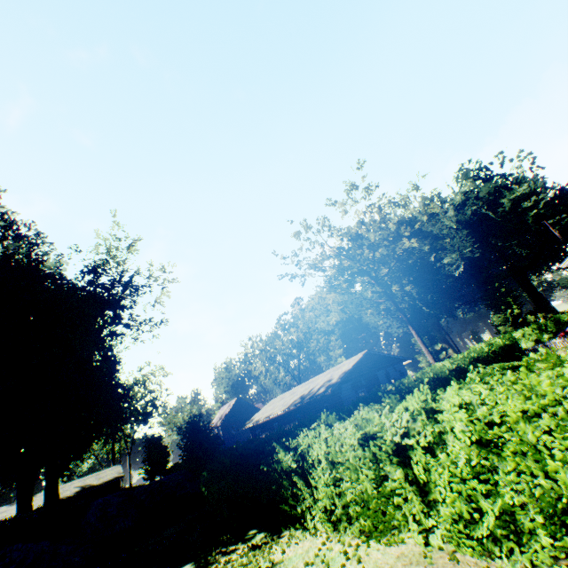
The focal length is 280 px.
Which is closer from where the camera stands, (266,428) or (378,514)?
(378,514)

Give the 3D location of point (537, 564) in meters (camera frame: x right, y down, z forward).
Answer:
(3.44, 3.80, 3.85)

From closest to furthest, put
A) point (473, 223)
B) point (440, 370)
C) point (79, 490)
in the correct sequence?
1. point (440, 370)
2. point (79, 490)
3. point (473, 223)

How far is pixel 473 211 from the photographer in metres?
57.5

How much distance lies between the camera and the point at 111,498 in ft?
56.9

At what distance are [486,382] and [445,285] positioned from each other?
67.2 meters

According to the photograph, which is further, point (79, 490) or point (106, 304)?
point (79, 490)

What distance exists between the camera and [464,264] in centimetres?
6094

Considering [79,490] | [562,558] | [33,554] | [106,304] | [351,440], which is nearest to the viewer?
[562,558]

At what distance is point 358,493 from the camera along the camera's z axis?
243 inches

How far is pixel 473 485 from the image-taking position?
4.50 meters

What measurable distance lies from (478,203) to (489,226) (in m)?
5.76

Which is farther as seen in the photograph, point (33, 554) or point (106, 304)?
point (106, 304)

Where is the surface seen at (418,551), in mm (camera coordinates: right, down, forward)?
(2437, 4851, 5148)

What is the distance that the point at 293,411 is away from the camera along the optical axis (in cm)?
3062

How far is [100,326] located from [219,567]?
85.8ft

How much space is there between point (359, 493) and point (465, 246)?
196 ft

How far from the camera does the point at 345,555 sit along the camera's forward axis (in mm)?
5953

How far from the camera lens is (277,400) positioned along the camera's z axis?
1529 inches

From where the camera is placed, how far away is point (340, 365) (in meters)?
30.8

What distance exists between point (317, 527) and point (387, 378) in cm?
2330

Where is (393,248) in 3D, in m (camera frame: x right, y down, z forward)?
(12.18, -3.99, 31.55)

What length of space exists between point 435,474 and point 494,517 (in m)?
0.93
